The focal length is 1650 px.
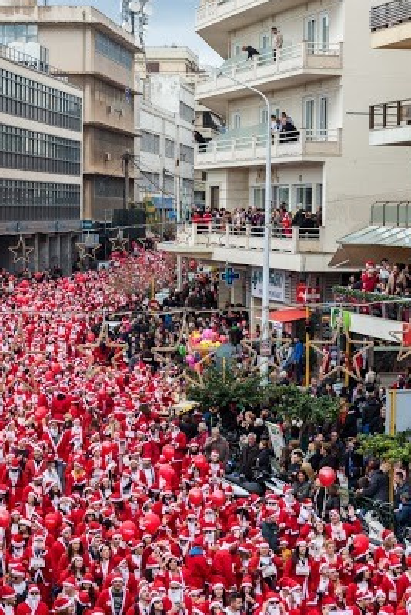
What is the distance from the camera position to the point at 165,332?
3902 cm

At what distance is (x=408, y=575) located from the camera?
15.7 metres

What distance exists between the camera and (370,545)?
17240 millimetres

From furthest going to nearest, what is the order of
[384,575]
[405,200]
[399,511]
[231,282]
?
[231,282] → [405,200] → [399,511] → [384,575]

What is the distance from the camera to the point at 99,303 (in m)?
46.9

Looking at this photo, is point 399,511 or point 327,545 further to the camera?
point 399,511

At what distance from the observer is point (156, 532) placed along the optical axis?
17.4 m

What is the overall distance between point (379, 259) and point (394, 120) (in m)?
3.89

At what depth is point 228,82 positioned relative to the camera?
48.6 meters

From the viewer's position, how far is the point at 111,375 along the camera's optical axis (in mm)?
30287

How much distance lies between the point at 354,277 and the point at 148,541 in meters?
22.6

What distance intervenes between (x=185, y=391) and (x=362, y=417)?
3.81m

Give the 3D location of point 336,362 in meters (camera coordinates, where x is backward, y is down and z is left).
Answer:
(-32.14, 1.07, -2.56)

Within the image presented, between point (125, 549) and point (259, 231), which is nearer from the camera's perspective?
point (125, 549)

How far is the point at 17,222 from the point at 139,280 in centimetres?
1688

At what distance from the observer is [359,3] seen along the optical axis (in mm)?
39987

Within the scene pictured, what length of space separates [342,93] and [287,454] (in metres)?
17.3

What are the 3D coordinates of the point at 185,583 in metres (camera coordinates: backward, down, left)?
(-16.09, 2.71, 0.20)

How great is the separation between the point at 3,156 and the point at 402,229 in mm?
36080

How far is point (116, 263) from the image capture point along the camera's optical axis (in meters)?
61.3

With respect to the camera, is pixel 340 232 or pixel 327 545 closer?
pixel 327 545

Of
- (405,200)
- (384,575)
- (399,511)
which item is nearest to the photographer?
(384,575)

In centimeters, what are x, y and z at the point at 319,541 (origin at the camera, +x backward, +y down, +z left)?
(-1681, 241, -117)
